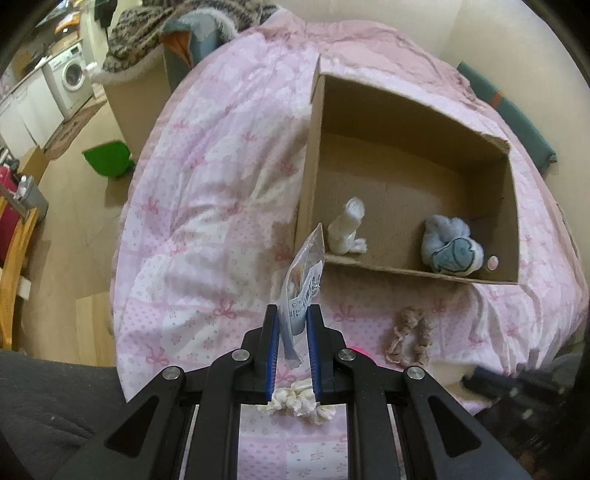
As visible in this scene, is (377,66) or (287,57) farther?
(377,66)

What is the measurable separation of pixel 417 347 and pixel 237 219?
10.11 inches

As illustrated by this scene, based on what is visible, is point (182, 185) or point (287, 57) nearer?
point (182, 185)

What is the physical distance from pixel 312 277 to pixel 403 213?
0.694 feet

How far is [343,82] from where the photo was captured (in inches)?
6.95

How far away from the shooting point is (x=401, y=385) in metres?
0.06

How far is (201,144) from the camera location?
0.29m

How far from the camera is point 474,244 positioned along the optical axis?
195 millimetres

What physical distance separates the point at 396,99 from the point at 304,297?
0.22m

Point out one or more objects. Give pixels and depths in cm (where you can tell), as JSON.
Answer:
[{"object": "blue plush", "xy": [452, 251], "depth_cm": 21.6}, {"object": "clear plastic packet", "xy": [304, 281]}, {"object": "cardboard box", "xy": [313, 155], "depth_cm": 17.1}, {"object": "washing machine", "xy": [74, 79]}, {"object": "green bin", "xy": [109, 159], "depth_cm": 70.8}]

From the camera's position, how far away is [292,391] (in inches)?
6.21

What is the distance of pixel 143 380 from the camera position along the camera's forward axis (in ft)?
0.51

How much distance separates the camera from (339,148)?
0.27m

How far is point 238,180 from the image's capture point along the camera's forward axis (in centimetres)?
28.1

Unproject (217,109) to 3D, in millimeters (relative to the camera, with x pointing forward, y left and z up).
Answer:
(298, 120, 226)

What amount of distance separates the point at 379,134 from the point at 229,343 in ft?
1.00

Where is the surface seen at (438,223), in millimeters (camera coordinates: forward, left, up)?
(250, -191, 35)

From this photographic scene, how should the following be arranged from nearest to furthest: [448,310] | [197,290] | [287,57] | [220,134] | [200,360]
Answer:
1. [200,360]
2. [197,290]
3. [448,310]
4. [220,134]
5. [287,57]
